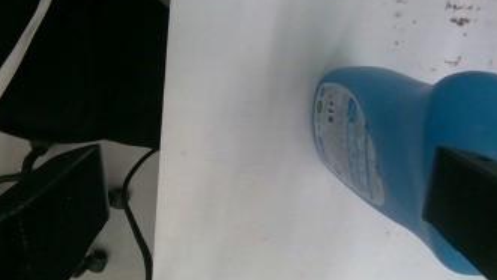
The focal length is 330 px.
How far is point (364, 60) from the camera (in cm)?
27.1
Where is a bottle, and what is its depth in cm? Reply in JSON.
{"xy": [412, 143], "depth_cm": 13.2}
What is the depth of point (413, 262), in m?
0.32
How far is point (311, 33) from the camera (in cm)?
26.4
